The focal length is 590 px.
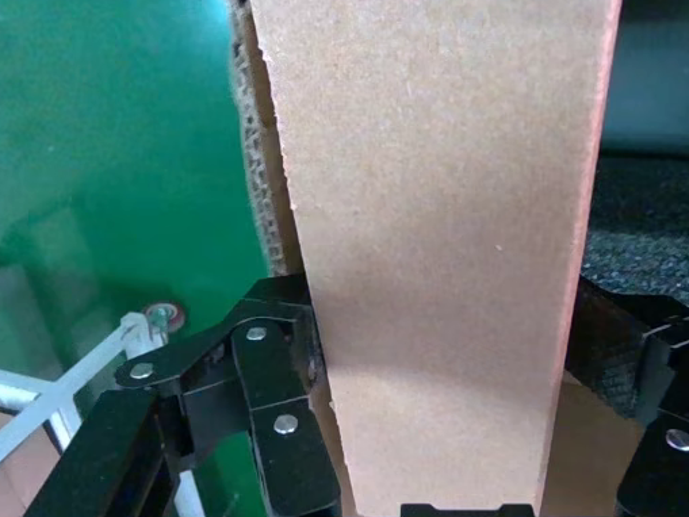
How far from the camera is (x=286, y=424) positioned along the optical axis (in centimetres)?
9.9

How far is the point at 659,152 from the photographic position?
12.41 inches

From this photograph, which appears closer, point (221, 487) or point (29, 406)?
point (29, 406)

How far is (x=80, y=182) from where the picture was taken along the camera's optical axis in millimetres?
1765

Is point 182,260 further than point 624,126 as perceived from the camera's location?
Yes

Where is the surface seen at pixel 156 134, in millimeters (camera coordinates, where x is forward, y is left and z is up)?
(1564, 487, 324)

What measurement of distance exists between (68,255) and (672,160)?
1.982 metres

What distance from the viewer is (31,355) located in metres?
2.382

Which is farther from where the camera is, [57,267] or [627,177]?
[57,267]

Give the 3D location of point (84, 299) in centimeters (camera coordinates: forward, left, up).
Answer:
(209.4, 88.9, -14.0)

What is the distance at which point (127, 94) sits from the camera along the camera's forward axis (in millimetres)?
1525

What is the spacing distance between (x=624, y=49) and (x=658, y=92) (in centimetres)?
3.0

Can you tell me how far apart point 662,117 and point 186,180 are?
1.443 metres

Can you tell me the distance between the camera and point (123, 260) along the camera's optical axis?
1891 millimetres

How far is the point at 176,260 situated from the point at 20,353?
3.400ft

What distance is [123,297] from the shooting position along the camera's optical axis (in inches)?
78.65

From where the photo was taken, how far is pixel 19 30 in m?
1.536
